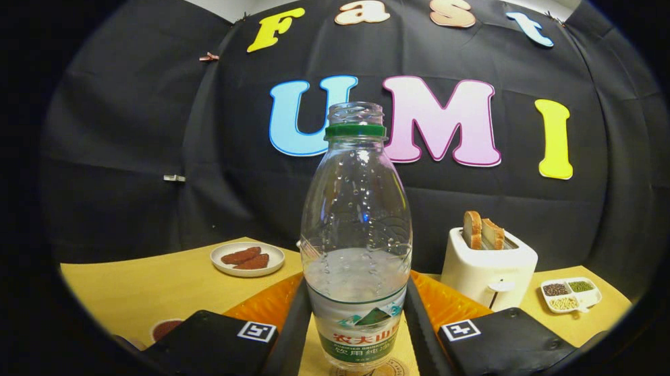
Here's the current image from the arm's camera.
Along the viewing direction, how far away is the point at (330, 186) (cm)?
The depth is 10.2cm.

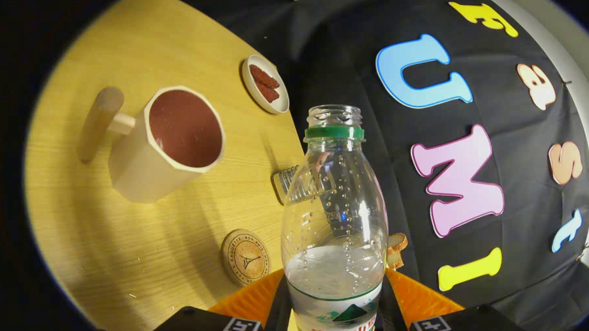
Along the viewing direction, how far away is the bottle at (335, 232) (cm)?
The depth is 9.1cm.

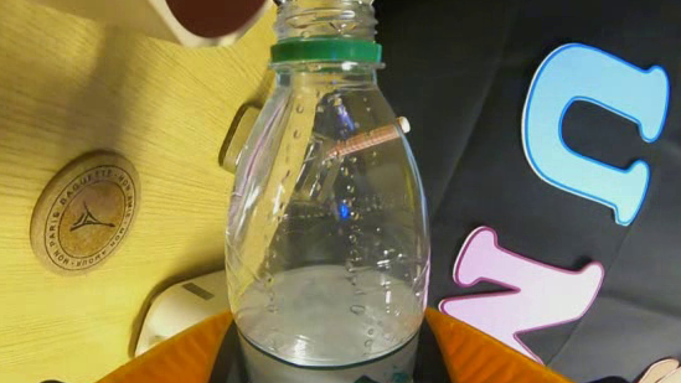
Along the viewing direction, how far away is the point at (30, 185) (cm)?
The depth is 17.1cm.

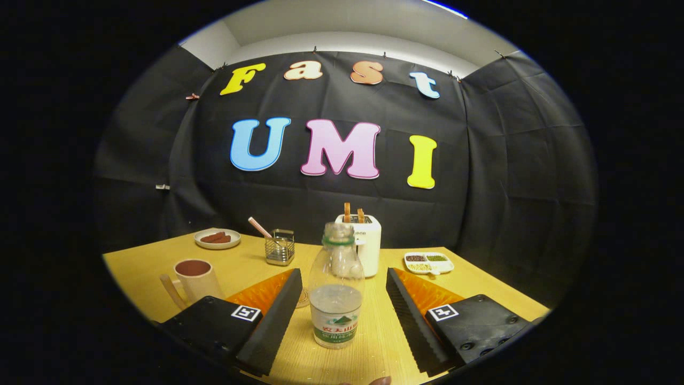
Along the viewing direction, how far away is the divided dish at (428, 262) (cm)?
The depth is 46.5cm.

